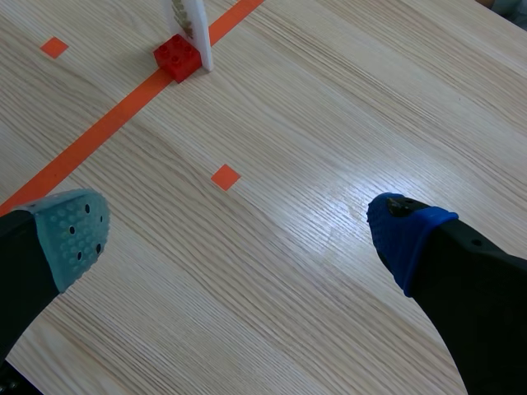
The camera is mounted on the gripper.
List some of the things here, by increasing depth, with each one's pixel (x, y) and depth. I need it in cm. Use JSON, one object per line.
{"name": "white board", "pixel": [187, 18], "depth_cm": 28.5}
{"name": "red toy brick", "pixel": [177, 57], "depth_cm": 31.2}

